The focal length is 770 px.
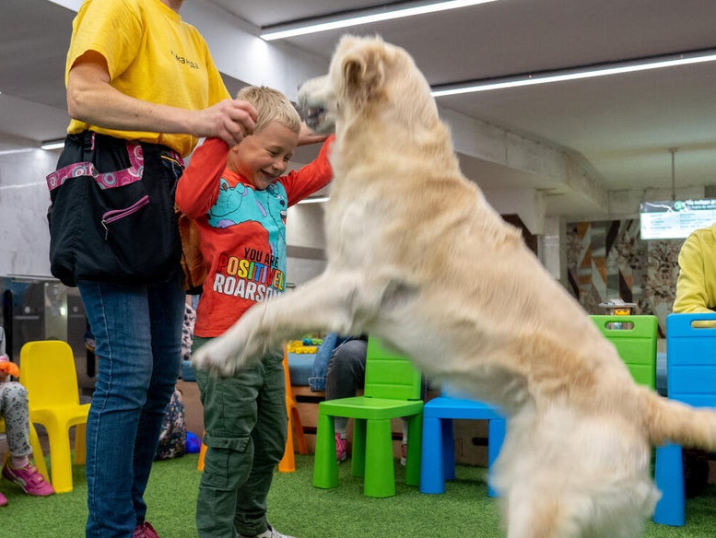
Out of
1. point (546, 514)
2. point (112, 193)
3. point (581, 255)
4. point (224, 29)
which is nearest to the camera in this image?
point (546, 514)

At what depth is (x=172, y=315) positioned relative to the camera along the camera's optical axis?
7.48 feet

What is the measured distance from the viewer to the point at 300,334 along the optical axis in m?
1.60

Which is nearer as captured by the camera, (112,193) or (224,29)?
(112,193)

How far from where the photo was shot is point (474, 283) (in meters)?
1.57

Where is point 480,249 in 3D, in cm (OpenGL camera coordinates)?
(25, 4, -161)

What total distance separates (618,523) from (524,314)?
428 millimetres

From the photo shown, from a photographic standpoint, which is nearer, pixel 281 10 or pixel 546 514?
pixel 546 514

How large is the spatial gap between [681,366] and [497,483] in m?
2.16

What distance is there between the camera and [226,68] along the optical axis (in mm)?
6839

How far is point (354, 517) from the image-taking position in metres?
3.21

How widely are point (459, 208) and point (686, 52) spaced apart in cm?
766

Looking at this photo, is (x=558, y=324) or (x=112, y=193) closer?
(x=558, y=324)

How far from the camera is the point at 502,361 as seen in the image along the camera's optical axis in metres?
1.52

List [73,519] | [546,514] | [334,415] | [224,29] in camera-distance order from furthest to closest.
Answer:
[224,29], [334,415], [73,519], [546,514]

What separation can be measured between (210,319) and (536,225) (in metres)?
11.9

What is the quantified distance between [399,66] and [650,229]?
13.3 m

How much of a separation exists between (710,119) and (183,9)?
7.74 metres

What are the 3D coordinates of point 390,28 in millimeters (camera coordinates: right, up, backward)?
(298, 2291, -7424)

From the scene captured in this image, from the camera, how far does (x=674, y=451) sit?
318 cm

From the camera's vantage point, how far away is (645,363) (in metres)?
3.77

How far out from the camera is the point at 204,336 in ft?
7.17

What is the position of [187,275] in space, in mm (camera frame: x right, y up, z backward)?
(-517, -21, -2294)
